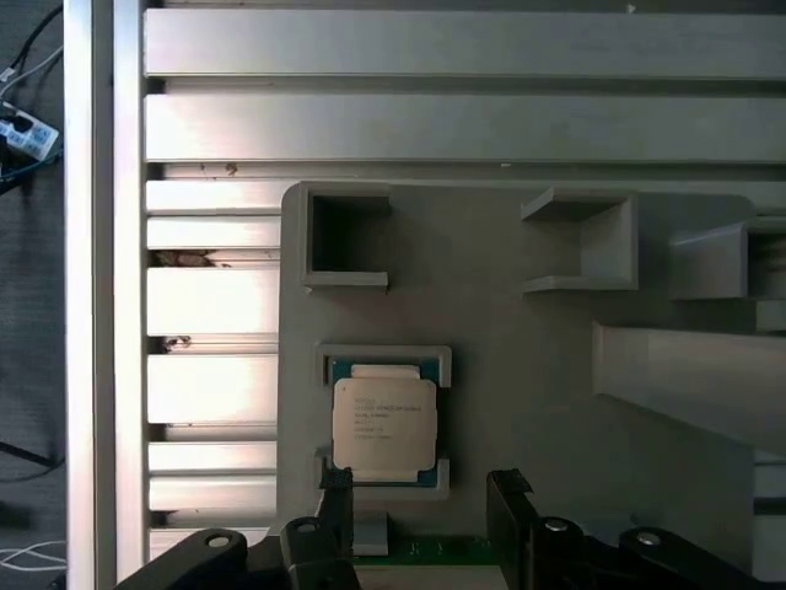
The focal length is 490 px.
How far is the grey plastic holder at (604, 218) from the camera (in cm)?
18.5
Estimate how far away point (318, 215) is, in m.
0.19
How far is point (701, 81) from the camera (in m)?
0.23
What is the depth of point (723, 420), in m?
0.14
